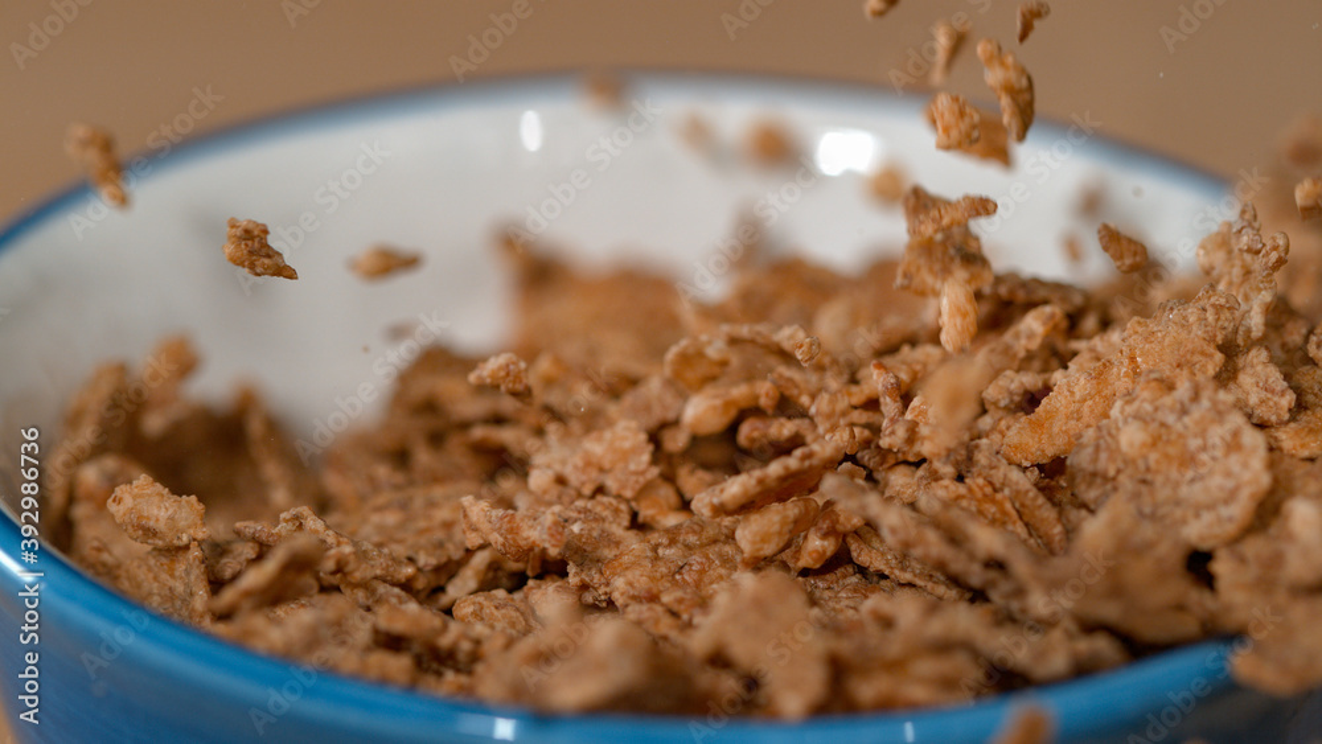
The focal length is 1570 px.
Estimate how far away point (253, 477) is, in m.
0.24
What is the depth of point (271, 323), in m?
0.26
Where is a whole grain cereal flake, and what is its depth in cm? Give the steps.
Position in the image: (1009, 87)
Edge pixels: (989, 38), (1026, 135)
Size in pixels = sqrt((1026 - 989)^2 + (135 - 38)^2) = 104 px
Real size: about 1.3 cm
Distance = focal length * real size / size in pixels = 1570 * 1.3 / 104 = 19.6 cm
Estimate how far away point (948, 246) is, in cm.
20.3
